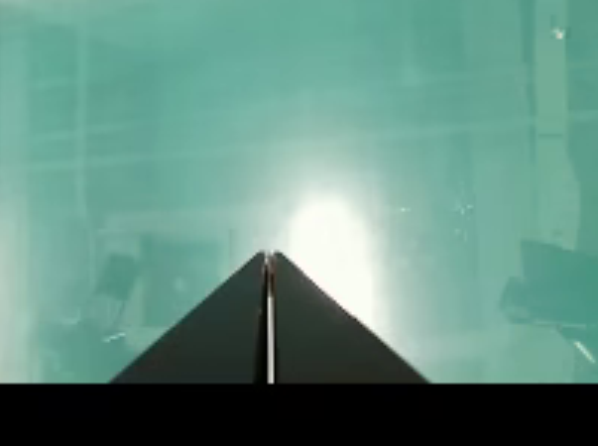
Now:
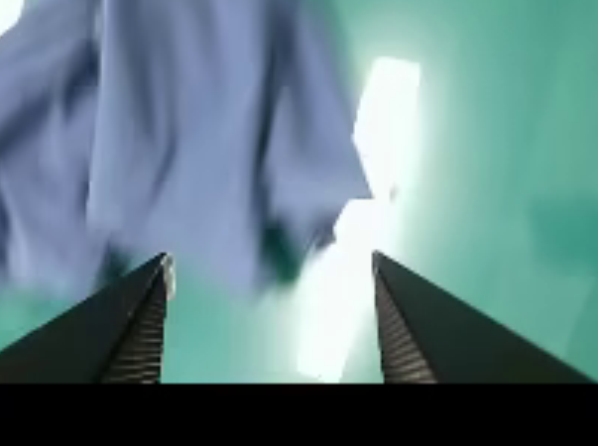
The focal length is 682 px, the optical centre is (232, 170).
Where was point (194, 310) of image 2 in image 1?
out of view
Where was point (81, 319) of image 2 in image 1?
on the gripper
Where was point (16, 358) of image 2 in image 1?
on the gripper
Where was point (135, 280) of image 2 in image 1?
on the gripper
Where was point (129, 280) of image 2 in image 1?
on the gripper
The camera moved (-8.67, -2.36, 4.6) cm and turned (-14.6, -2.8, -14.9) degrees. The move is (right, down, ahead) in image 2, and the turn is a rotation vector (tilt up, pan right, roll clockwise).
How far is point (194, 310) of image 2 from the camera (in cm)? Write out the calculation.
Same point in image 1: out of view, so can't triangulate
Depth ≈ 43.0 cm
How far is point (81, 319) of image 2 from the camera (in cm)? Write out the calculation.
Same point in image 1: it moves with the camera, so can't triangulate
Depth ≈ 12.8 cm
